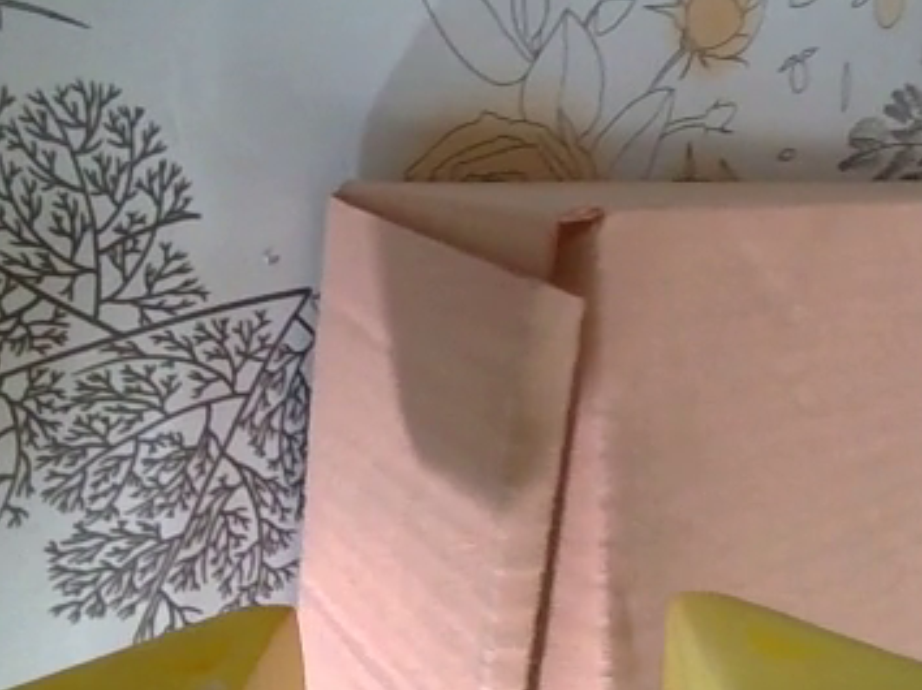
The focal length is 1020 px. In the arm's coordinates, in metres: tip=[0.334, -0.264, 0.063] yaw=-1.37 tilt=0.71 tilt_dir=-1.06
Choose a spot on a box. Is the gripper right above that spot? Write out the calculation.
Box: at (795, 410)
Where the gripper would land: (256, 486)
Gap right in the picture ≈ 0.048 m
Gap up in the picture ≈ 0.012 m
Picture right, in the arm's axes = (cos(yaw), sin(yaw)) = (cos(-1.37), sin(-1.37)) = (0.199, -0.980)
Picture up, in the arm's axes = (-sin(yaw), cos(yaw)) = (0.980, 0.199)
Move = gap right · picture right + gap up · picture up = 0.048 · (0.199, -0.980) + 0.012 · (0.980, 0.199) = (0.021, -0.045) m
New position = tip + move = (0.334, -0.264) + (0.021, -0.045) = (0.355, -0.309) m
Length of the move = √(0.021² + (-0.045)²) = 0.050 m
Lined up (within 0.02 m)? 0.050 ≥ 0.02, so no
